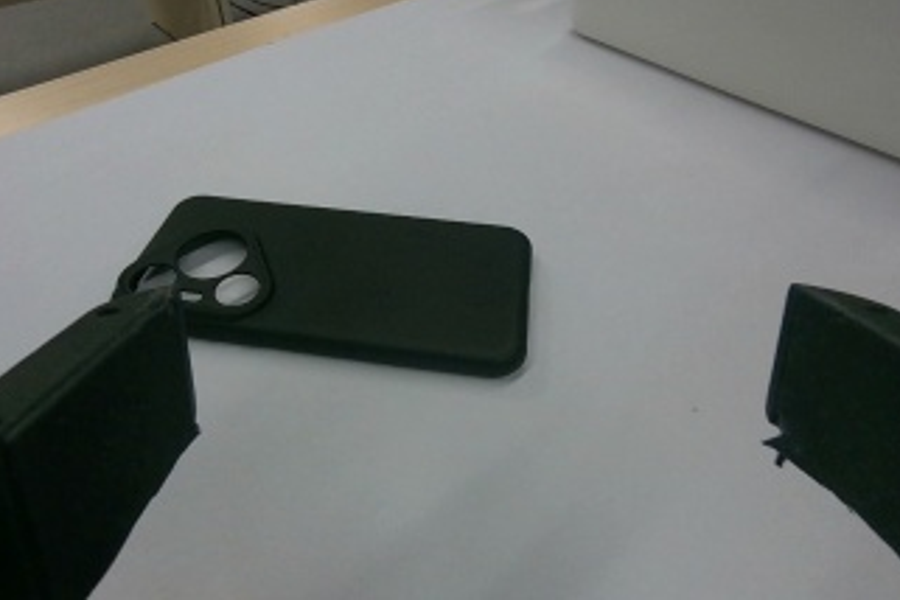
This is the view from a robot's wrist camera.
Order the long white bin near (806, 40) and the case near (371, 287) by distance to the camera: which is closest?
The case.
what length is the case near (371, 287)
About 6.4 in, I think.
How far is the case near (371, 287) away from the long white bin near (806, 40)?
About 10.8 in, straight-line.
